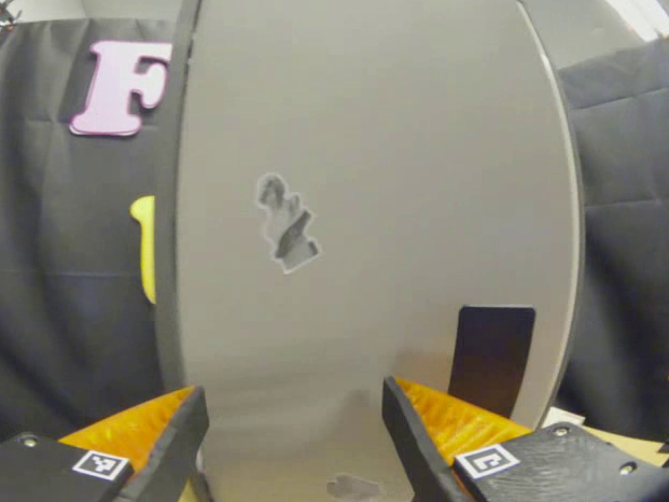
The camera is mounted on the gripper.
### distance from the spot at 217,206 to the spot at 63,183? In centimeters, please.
About 67.7 cm, straight-line.

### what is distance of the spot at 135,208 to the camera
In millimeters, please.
699 mm, roughly.

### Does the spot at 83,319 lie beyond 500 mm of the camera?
Yes

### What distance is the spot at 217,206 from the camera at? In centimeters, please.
I'd estimate 22.9 cm.

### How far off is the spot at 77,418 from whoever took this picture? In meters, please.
Depth: 0.559 m.

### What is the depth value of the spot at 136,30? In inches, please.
It's 27.3 in away.

